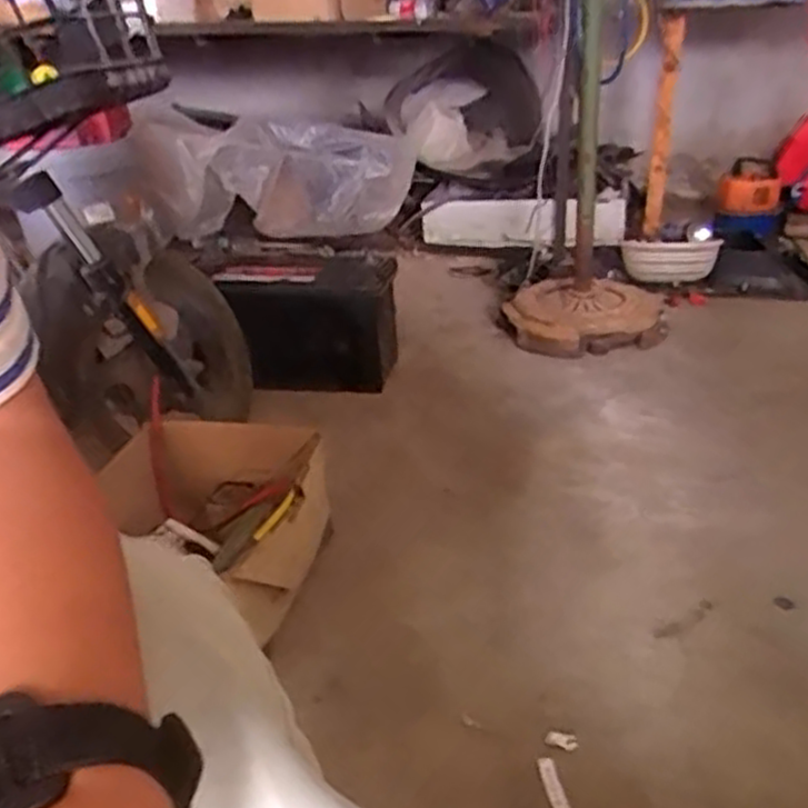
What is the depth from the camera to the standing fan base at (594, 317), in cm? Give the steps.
Edge pixels: (503, 317), (664, 317)
Physical span parallel to the image plane ~ 34.5 cm
Span in the image = 664 - 503 = 161 px
Focal length ~ 800 px
Distance from the camera = focal length * physical span / span in the image = 800 * 34.5 / 161 = 171.4 cm
